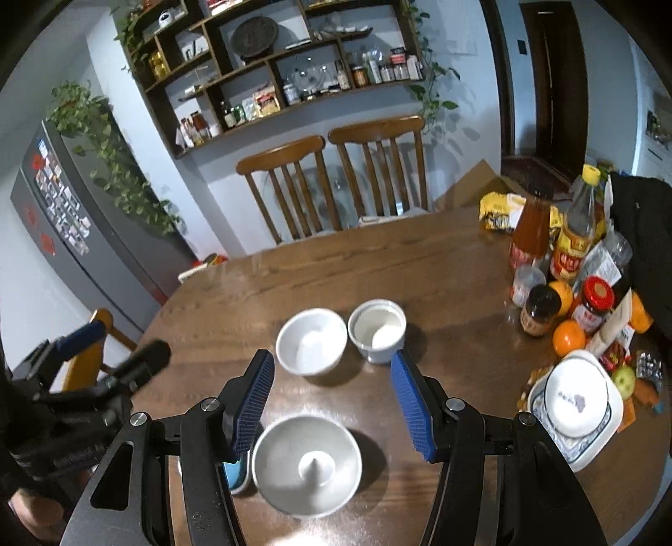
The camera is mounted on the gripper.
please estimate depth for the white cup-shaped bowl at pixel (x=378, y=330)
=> Roughly 39.6 centimeters from the viewpoint.
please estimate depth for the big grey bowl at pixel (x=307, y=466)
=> Roughly 29.6 centimeters from the viewpoint.
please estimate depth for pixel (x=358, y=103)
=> Roughly 101.4 centimeters from the viewpoint.
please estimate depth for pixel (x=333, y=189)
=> Roughly 134.0 centimeters from the viewpoint.
